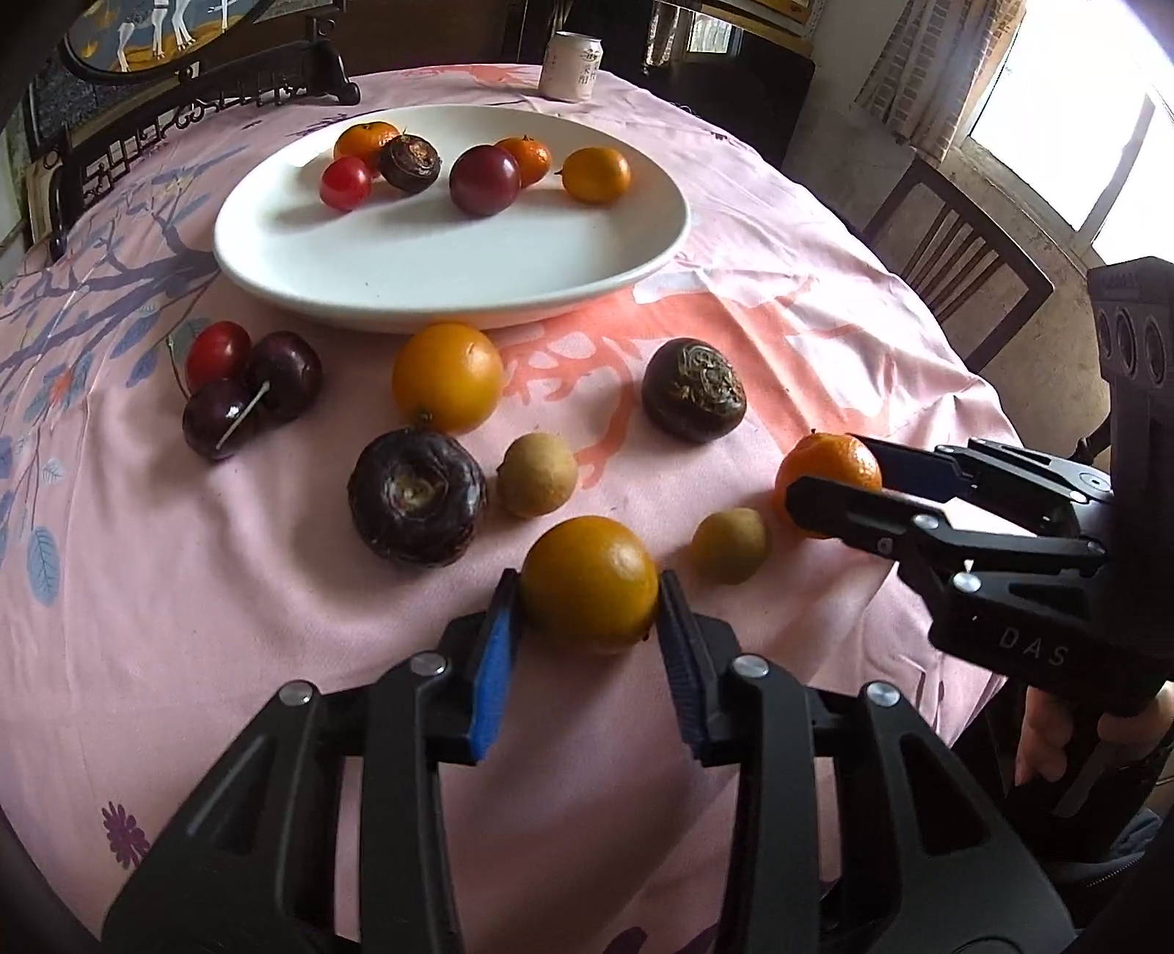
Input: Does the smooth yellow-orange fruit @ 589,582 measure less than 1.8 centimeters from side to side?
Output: no
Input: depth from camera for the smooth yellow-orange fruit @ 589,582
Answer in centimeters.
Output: 10.0
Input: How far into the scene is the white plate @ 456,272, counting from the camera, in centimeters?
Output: 18.3
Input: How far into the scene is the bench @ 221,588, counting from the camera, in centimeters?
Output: 10.2
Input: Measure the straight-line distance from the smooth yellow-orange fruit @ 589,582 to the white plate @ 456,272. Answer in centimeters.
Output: 15.2
